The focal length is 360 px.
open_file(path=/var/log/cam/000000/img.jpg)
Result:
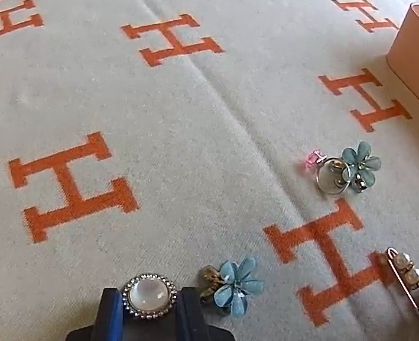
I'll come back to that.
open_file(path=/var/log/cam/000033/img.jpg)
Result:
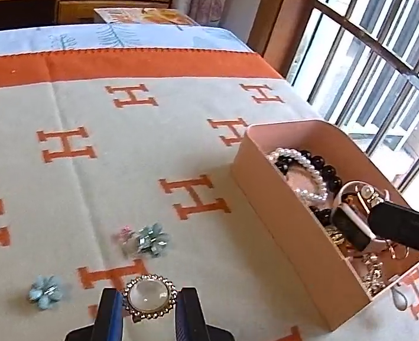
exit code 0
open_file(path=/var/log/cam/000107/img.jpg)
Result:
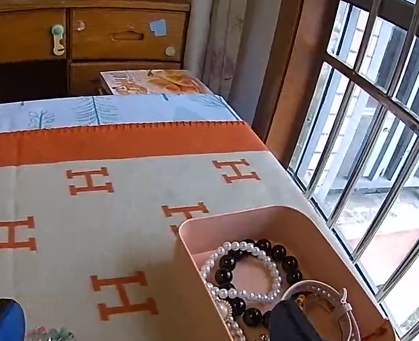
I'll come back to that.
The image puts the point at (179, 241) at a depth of 10.8 inches.
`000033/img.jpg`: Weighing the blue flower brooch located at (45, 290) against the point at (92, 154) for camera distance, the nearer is the blue flower brooch located at (45, 290).
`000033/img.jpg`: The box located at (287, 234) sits 11.0 inches from the camera.
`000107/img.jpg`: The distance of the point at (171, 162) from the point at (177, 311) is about 7.9 inches.
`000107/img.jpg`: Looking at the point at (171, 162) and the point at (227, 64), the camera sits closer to the point at (171, 162).
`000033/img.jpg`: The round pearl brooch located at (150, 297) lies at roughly 4.9 inches from the camera.
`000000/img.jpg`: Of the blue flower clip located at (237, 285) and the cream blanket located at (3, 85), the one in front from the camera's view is the blue flower clip.
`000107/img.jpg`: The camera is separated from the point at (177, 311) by 10.7 inches.
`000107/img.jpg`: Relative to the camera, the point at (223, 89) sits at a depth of 44.6 inches.
